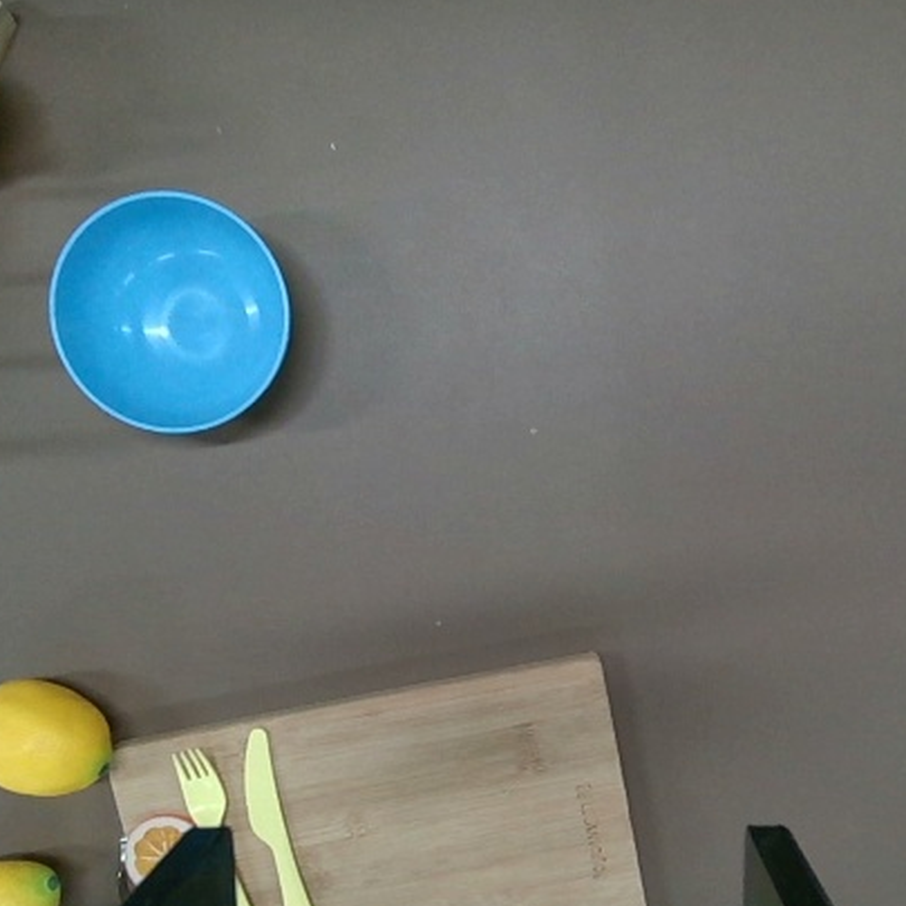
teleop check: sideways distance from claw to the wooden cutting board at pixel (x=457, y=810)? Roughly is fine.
2 inches left
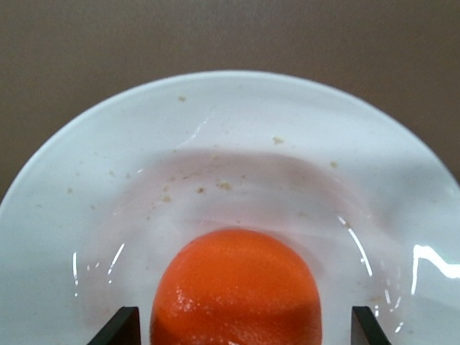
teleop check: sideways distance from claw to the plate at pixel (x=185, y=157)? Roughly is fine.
1 inch left
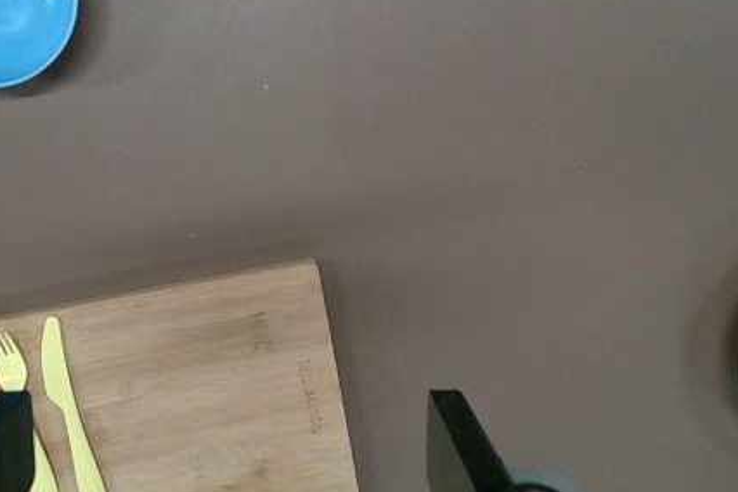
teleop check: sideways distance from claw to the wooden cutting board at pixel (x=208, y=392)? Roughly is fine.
2 inches left
